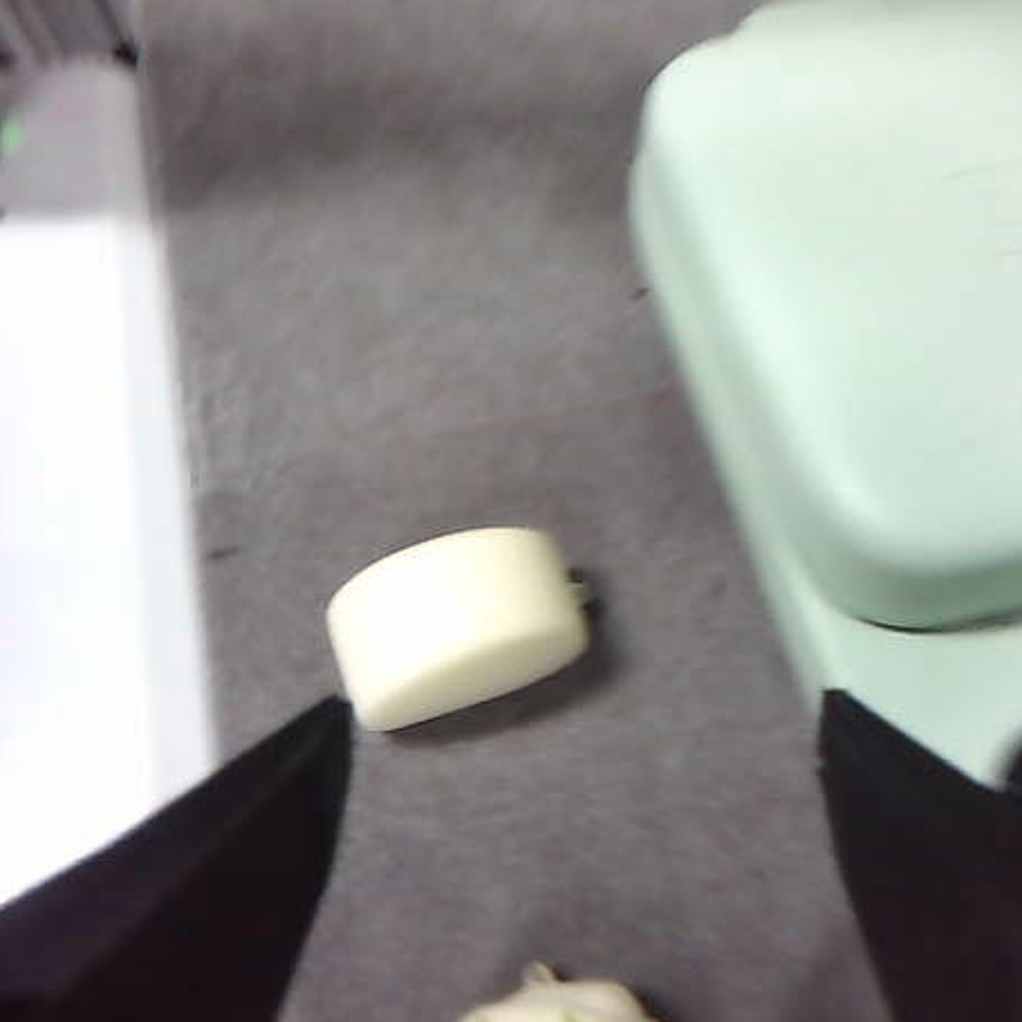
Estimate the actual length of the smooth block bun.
0.065 metres
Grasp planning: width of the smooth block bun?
0.044 metres
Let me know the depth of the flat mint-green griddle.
0.224 metres
